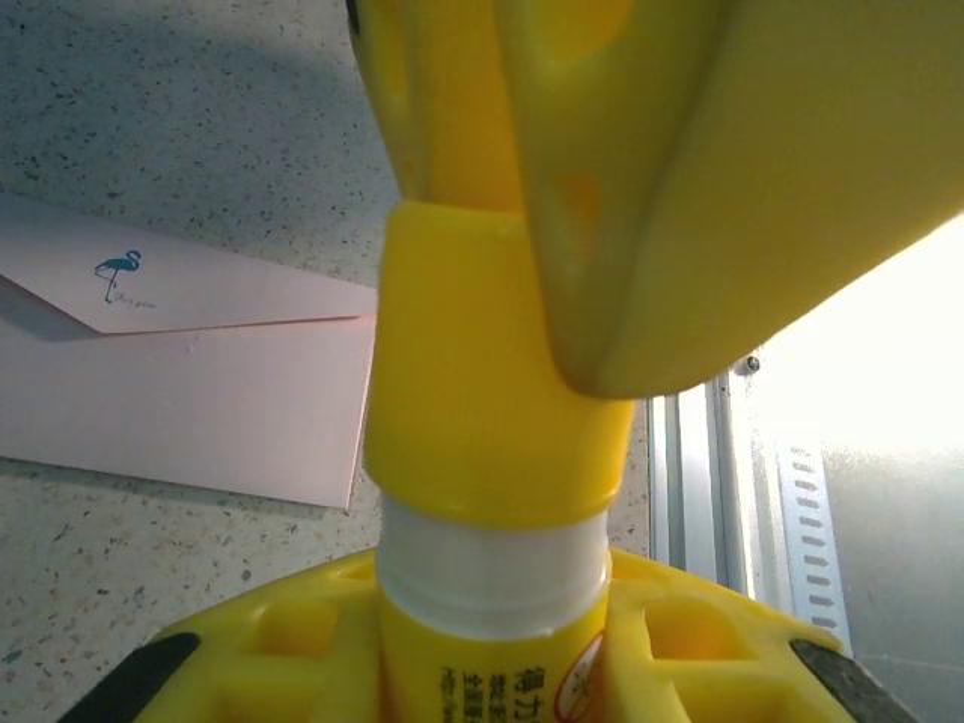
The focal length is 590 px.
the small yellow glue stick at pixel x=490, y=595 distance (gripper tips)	41 mm
